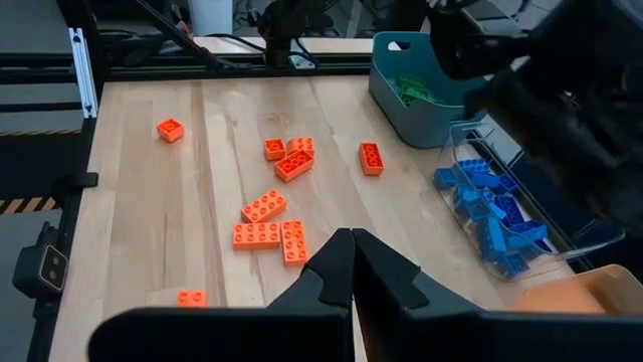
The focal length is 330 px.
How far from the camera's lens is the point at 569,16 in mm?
248

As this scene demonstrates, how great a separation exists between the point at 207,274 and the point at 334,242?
0.383 metres

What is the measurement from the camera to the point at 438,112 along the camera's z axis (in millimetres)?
578

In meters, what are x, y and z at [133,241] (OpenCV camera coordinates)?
(-0.258, 0.081, 0.440)

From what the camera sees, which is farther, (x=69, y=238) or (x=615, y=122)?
(x=69, y=238)

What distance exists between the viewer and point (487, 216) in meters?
0.507

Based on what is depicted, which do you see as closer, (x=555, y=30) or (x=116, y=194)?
(x=555, y=30)

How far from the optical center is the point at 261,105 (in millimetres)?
676

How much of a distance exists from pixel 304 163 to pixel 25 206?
1.382 meters

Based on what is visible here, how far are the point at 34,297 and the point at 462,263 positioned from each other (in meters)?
0.554

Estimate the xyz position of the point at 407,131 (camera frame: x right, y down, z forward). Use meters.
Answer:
(0.166, -0.101, 0.647)

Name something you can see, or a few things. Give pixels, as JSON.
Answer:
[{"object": "clear plastic bin", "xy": [457, 136]}]

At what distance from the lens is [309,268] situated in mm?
75

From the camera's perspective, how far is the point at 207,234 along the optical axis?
464mm

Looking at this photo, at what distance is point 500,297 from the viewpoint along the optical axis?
18.60 inches

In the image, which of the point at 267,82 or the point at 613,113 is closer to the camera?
the point at 613,113

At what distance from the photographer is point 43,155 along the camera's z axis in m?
1.468

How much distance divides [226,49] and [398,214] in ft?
1.878
